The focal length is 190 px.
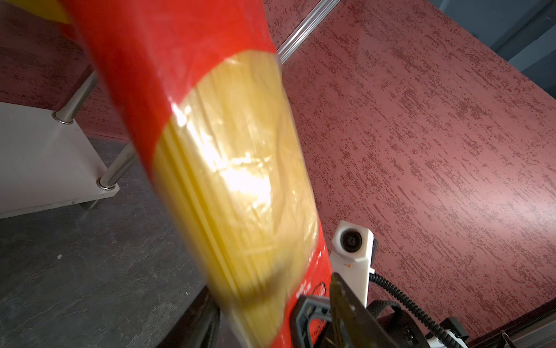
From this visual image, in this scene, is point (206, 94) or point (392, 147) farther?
point (392, 147)

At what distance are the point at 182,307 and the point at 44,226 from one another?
10.95 inches

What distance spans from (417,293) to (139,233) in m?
0.769

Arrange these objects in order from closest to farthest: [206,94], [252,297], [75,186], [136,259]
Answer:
[206,94] < [252,297] < [75,186] < [136,259]

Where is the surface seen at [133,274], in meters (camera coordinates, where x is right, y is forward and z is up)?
(-0.280, 0.385, -0.187)

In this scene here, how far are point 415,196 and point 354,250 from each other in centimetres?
51.9

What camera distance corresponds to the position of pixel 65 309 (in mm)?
287

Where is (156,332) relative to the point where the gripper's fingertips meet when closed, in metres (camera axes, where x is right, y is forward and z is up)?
(-0.215, 0.261, -0.219)

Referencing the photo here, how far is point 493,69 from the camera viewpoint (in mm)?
539

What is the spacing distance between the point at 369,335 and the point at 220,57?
0.092 metres

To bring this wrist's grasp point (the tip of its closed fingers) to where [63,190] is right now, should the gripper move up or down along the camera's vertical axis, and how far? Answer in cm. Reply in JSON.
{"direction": "up", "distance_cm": 2.4}

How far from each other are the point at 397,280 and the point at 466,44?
0.675 metres

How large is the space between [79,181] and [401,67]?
856 millimetres

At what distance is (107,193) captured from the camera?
1.246 ft

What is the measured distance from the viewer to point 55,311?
279 mm

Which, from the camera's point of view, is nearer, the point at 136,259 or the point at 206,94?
the point at 206,94

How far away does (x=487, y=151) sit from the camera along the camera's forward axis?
535 millimetres

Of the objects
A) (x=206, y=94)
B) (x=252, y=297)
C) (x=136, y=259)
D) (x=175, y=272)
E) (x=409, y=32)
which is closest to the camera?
(x=206, y=94)

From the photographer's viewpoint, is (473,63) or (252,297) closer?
(252,297)

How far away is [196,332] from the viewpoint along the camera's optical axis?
6.6cm

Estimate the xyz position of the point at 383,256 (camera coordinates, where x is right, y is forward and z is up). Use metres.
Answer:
(0.337, 0.611, -0.243)

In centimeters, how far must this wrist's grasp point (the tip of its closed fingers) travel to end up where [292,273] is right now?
1.3

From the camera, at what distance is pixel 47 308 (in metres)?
0.275

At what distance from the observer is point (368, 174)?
634 mm

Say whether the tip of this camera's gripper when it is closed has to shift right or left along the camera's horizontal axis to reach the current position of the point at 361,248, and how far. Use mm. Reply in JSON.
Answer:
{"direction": "right", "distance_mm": 86}

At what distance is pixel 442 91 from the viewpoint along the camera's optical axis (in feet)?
1.889

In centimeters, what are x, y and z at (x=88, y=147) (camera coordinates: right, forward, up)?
(-38.7, 40.2, 5.0)
